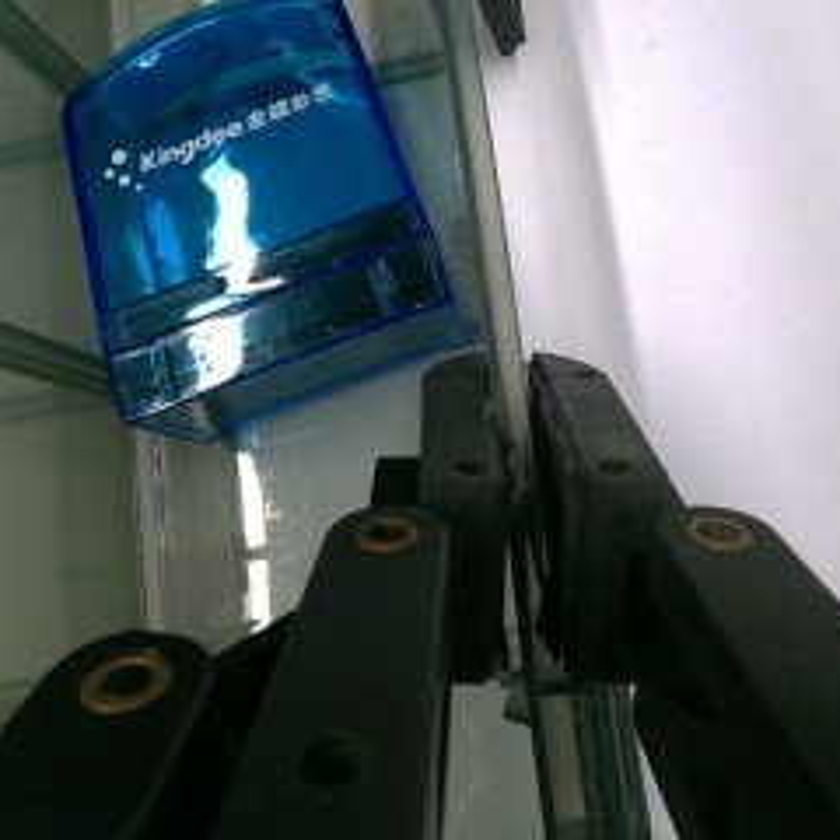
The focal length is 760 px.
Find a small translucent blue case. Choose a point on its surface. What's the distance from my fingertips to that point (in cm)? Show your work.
Where the fingertips would meet: at (526, 433), depth ~ 11.2 cm
Small translucent blue case: at (271, 278), depth ~ 10.5 cm
Forward = object depth - fingertip depth = 10.5 - 11.2 = -0.7 cm
Right of the fingertips ~ -3.6 cm
Down from the fingertips ~ -2.1 cm
Straight-line distance = sqrt(forward**2 + right**2 + down**2) = sqrt((-0.7)**2 + (-3.6)**2 + (-2.1)**2) = 4.2 cm
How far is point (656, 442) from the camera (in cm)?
11.8
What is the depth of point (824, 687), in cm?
5.3
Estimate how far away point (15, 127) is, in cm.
10.8
